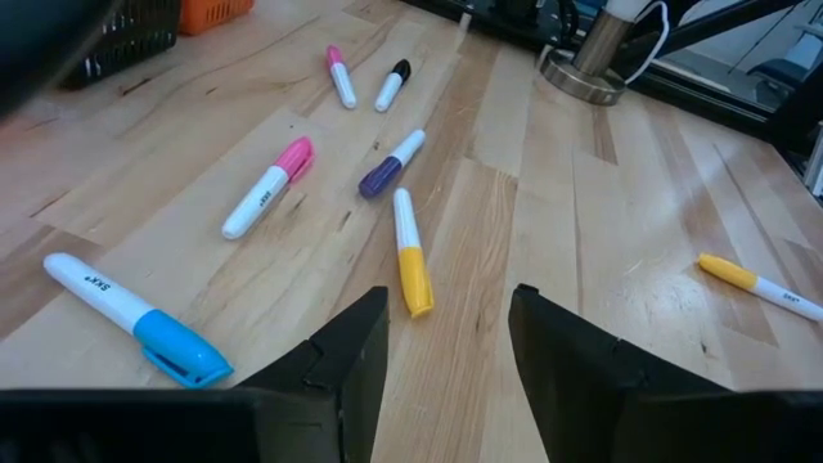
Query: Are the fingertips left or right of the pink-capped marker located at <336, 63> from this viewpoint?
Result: Right.
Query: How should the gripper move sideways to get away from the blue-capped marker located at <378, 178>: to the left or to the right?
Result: Right.
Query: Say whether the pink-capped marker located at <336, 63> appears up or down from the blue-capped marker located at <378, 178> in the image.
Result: Up.
